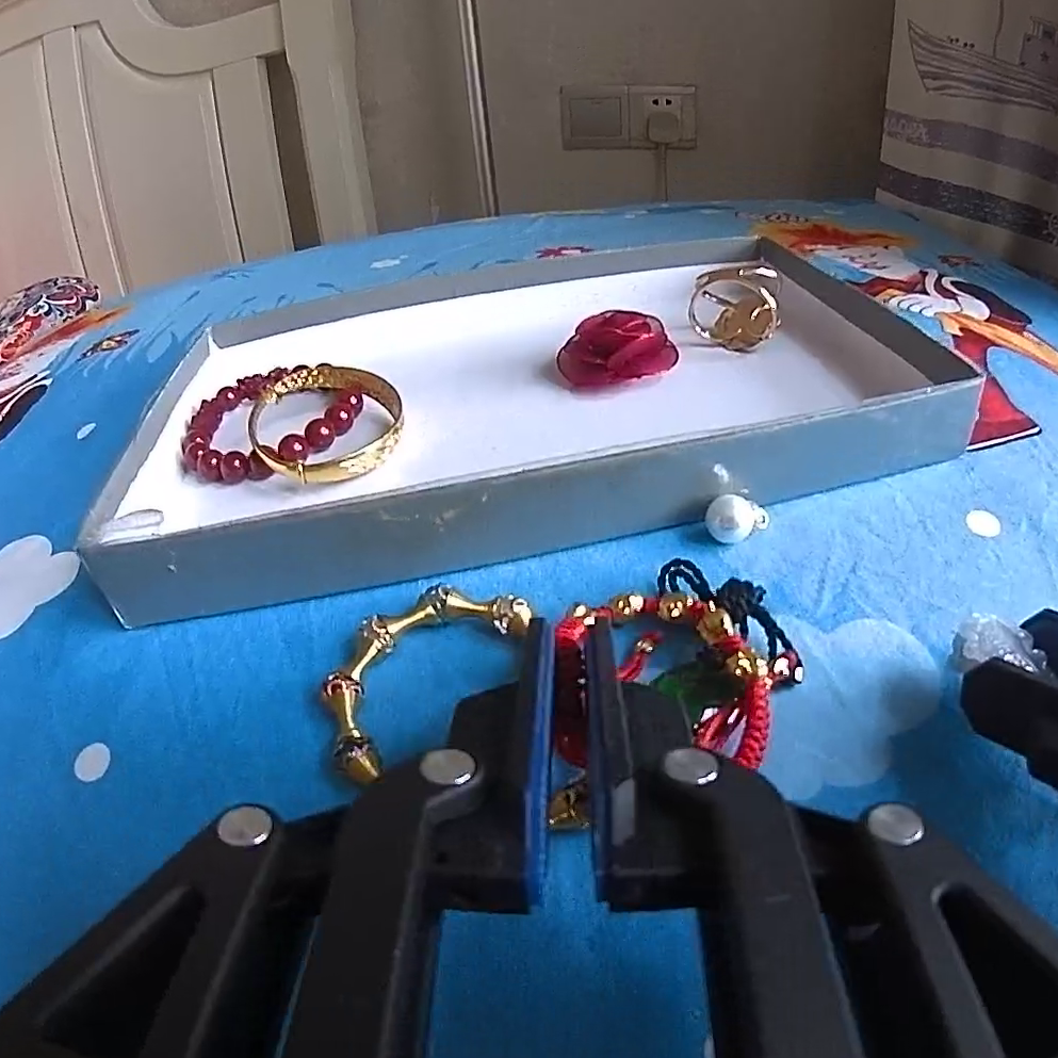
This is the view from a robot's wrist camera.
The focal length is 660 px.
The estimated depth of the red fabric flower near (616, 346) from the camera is 25 cm.
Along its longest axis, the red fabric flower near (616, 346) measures 4 cm.
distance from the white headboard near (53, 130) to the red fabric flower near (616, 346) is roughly 105 cm
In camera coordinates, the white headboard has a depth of 67 cm.
